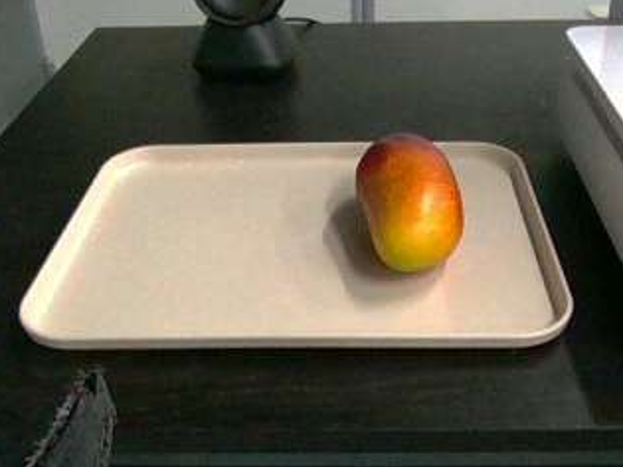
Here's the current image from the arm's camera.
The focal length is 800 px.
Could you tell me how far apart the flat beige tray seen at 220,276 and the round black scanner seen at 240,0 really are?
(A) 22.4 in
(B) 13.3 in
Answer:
(B) 13.3 in
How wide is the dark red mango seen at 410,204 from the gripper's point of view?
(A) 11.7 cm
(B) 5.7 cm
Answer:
(B) 5.7 cm
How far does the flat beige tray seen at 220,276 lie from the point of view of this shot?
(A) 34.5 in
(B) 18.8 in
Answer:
(B) 18.8 in
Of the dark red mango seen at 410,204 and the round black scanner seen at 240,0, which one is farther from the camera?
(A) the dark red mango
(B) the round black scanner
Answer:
(B) the round black scanner
